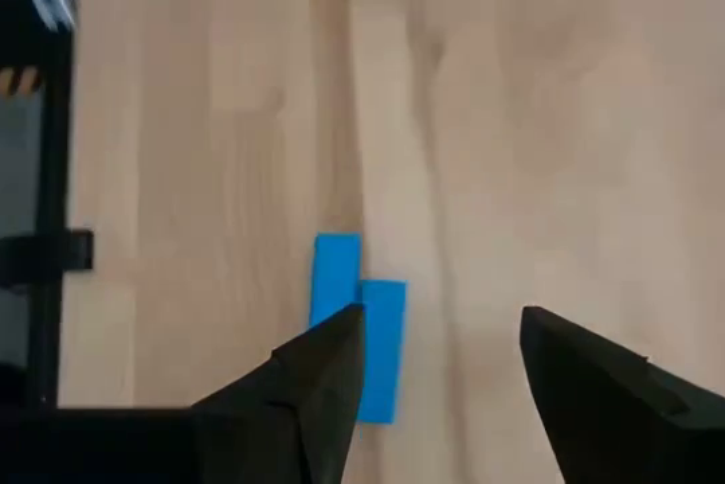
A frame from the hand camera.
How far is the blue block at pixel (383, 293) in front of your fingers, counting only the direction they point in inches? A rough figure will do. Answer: 5
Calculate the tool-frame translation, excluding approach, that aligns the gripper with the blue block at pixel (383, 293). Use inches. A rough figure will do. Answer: left 1 and down 2
